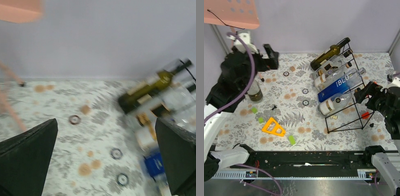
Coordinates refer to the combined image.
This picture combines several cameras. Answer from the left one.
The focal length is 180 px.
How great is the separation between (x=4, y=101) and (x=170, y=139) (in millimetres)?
463

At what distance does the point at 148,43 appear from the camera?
26.22 inches

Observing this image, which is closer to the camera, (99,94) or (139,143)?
(139,143)

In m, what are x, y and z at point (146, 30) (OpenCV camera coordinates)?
(0.173, -0.240, 0.615)

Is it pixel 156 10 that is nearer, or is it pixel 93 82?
pixel 156 10

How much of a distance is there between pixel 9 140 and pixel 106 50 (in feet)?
2.008

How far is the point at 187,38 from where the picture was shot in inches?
26.51

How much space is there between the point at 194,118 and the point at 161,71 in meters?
0.200

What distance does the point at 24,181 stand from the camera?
3.60 inches

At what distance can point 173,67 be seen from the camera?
0.610 meters

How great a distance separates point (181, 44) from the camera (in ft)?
2.281

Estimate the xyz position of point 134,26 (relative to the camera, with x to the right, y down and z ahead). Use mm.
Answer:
(124, -246, 594)

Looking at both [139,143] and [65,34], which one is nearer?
[139,143]

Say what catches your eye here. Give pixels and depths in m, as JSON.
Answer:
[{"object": "dark green wine bottle", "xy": [147, 91], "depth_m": 0.615}]

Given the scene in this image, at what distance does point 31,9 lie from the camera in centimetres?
25.9

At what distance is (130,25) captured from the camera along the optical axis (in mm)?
592

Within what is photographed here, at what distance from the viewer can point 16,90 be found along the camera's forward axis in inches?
26.85

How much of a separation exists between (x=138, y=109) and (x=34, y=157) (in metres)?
0.552
